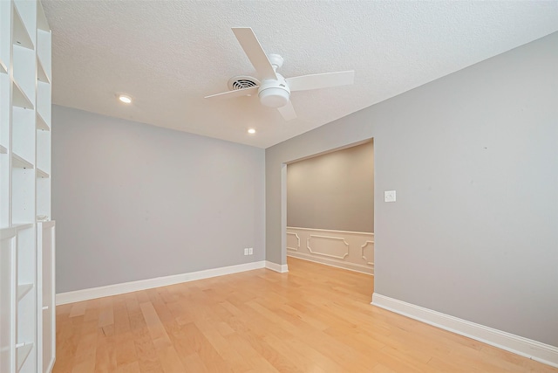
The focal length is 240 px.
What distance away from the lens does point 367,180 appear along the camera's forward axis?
4.36m

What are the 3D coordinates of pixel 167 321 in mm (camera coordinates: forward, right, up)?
(2447, -1137, -1383)

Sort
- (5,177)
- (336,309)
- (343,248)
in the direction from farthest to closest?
1. (343,248)
2. (336,309)
3. (5,177)

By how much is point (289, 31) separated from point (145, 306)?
3.23m

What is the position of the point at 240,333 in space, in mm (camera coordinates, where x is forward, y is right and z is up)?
(2207, -358, -1352)

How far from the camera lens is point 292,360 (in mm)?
1805

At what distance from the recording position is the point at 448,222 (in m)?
2.27

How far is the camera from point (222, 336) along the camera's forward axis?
215 centimetres

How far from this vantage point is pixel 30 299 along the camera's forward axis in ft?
4.40

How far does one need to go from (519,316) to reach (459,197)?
99 cm

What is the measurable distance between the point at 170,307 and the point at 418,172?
317 centimetres

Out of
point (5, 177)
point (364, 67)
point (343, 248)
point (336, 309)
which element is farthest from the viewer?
point (343, 248)

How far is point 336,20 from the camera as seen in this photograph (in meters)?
1.61

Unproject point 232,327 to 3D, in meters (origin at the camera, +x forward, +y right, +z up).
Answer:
(2.32, -0.45, -1.36)

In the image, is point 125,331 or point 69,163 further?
point 69,163

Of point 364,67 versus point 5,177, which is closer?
point 5,177

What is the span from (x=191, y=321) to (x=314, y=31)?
2846 mm

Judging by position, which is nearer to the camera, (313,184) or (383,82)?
(383,82)

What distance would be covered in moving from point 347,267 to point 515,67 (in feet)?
12.0

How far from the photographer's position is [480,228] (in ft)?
6.81

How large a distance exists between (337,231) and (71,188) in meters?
4.29

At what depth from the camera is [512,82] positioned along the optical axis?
76.8 inches

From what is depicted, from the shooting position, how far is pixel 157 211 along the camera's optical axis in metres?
3.63
